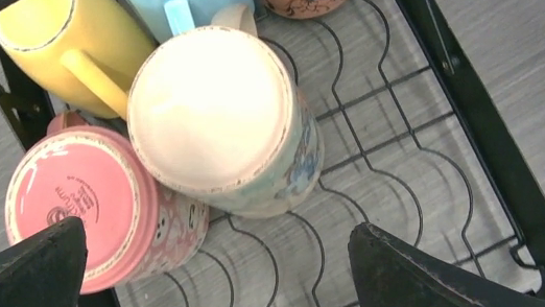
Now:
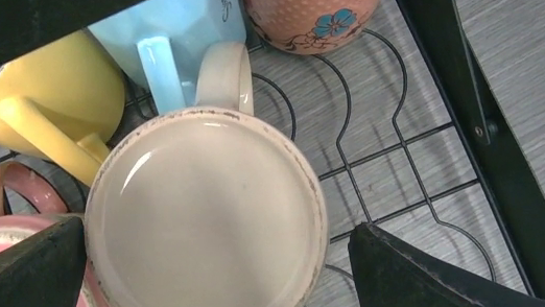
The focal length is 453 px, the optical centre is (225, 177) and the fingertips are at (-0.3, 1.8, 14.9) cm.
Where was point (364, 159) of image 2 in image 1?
[356, 100]
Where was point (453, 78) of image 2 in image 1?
[421, 23]
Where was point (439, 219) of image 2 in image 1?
[424, 150]
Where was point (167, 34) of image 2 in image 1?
out of view
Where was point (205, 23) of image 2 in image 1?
out of view
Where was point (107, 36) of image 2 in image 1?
[140, 0]
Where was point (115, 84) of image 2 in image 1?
[148, 46]
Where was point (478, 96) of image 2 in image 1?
[439, 32]
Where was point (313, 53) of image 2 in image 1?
[310, 17]
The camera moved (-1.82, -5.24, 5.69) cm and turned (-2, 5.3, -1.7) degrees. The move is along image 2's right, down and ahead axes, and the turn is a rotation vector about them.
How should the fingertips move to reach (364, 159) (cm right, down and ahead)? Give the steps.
In image 1: (356, 100)
Lens distortion: small
Without the rotation = (356, 100) rotated by (2, -5.3, 1.7) degrees = (315, 89)
Disparity in y = 89 - 159 = -70 px
Pixels from centre = 89 - 177 = -88 px
Depth = (focal length * move down - pixels from centre * move ahead) / disparity = (453 * (-5.24) - (-88) * 5.69) / (-70) = (-2373.72 - (-500.72)) / (-70) = -1873 / (-70) = 26.8 cm
Right of the camera = (x - centre x) * depth / focal length = (364 - 225) * 26.8 / 453 = 8.2 cm
Down from the camera = (y - centre y) * depth / focal length = (159 - 177) * 26.8 / 453 = -1.1 cm
Offset = (right, down, depth) - fingertips = (8.2, -1.1, 26.8) - (-0.3, 1.8, 14.9) = (8.5, -2.9, 11.9) cm
If I closed now, would that point be between the fingertips? no
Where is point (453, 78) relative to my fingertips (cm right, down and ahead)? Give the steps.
In image 1: (421, 23)
Lens distortion: small
Without the rotation = (421, 23) rotated by (2, -5.3, 1.7) degrees = (380, 16)
Disparity in x = 380 - 453 = -73 px
Pixels from centre = 380 - 225 = 155 px
Depth = (focal length * move right - pixels from centre * move ahead) / disparity = (453 * (-1.82) - 155 * 5.69) / (-73) = (-824.46 - 881.95) / (-73) = -1706.41 / (-73) = 23.4 cm
Right of the camera = (x - centre x) * depth / focal length = (453 - 225) * 23.4 / 453 = 11.8 cm
Down from the camera = (y - centre y) * depth / focal length = (78 - 177) * 23.4 / 453 = -5.1 cm
Offset = (right, down, depth) - fingertips = (11.8, -5.1, 23.4) - (-0.3, 1.8, 14.9) = (12.1, -6.9, 8.5) cm
If I closed now, would that point be between the fingertips? no
